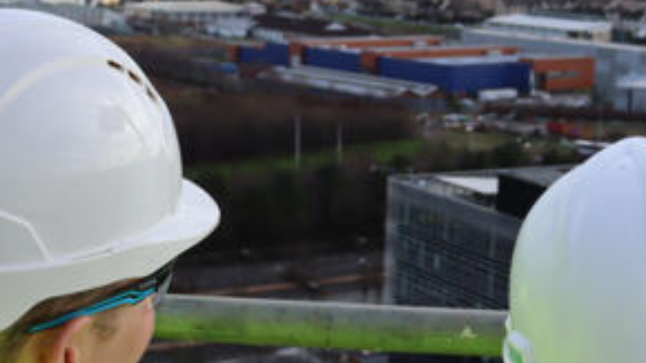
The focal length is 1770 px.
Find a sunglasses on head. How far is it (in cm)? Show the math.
Location: (114, 299)
Edges: (25, 332), (170, 277)
Size in pixels = √((170 − 25)² + (332 − 277)²) = 155 px
True size ≈ 9.8 cm
Depth = focal length × true size / size in pixels = 1770 × 9.8 / 155 = 111.9 cm
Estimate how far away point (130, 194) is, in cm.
111.0
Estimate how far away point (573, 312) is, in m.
1.146
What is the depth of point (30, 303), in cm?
106.5
